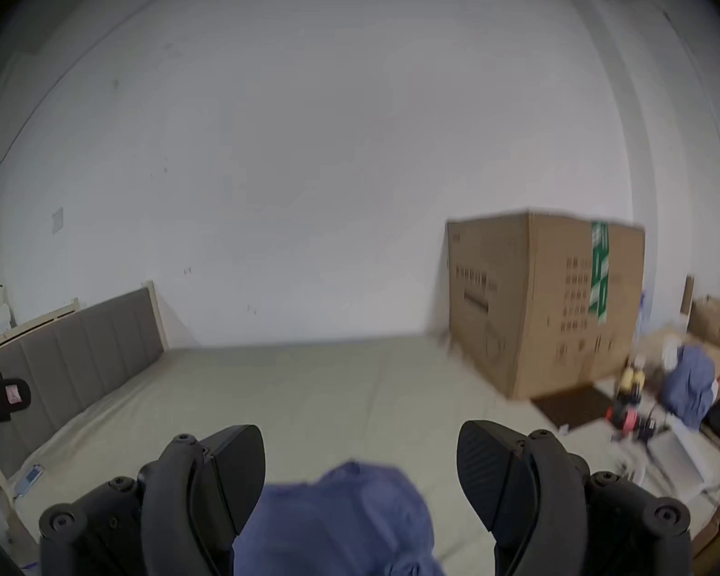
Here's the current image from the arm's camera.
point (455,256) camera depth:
1.049m.
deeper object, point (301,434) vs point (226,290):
Point (226,290).
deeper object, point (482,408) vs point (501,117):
Point (501,117).
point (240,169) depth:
1.048m.
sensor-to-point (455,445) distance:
0.482m.
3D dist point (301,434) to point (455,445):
0.369m.
